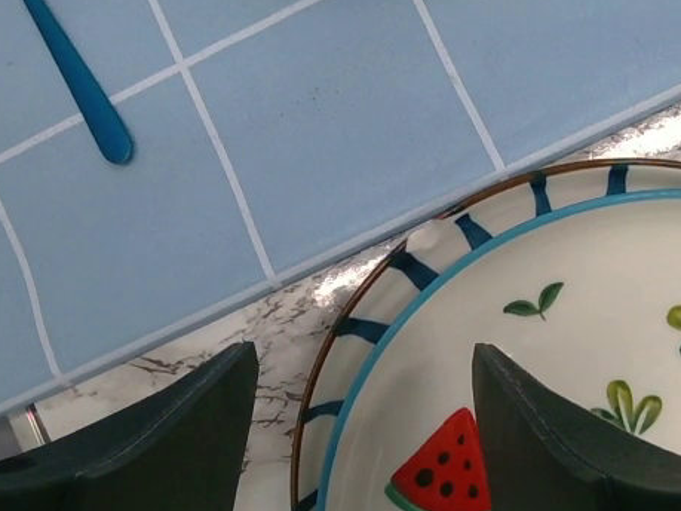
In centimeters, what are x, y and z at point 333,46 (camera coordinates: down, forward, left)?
(-7.0, 20.0, 0.2)

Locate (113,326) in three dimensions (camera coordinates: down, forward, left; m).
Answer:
(0.025, 0.207, 0.078)

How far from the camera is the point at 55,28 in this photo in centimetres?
21.5

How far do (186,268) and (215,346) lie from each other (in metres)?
0.029

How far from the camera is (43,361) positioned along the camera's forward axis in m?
0.210

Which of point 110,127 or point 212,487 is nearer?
point 212,487

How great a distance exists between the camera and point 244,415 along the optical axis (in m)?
0.138

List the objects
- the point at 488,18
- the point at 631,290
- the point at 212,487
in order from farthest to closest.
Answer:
the point at 488,18
the point at 631,290
the point at 212,487

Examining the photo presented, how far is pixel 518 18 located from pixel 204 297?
0.460 ft

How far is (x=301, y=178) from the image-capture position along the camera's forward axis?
199mm

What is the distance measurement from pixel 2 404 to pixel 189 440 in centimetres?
14.4

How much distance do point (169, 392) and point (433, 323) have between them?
0.292ft

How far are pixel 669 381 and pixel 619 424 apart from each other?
0.065 feet

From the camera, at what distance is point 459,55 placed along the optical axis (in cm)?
19.2

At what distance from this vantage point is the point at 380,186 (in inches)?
7.63

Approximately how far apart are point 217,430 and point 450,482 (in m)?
0.089

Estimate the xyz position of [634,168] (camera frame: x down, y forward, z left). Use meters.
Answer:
(-0.026, 0.170, -0.089)

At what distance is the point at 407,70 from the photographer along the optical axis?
0.195 meters

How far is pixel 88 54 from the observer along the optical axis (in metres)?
0.215

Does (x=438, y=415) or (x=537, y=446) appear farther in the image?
(x=438, y=415)

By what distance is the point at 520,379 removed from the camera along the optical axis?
0.112 m

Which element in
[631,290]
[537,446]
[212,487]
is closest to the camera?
[537,446]
